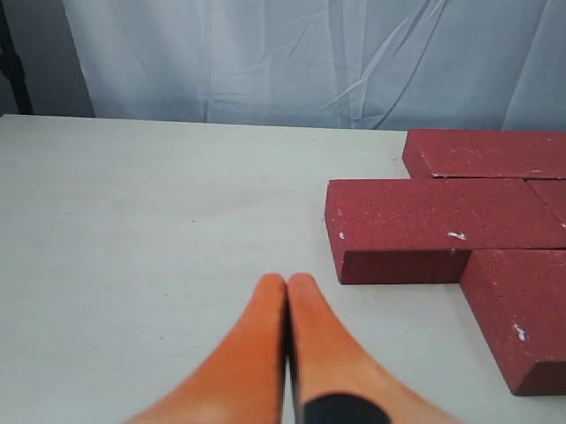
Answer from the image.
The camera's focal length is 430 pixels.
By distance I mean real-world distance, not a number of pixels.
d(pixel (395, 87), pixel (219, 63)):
10.9 in.
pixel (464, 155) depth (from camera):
22.2 in.
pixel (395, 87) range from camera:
27.0 in.
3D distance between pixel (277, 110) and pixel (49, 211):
14.6 in.
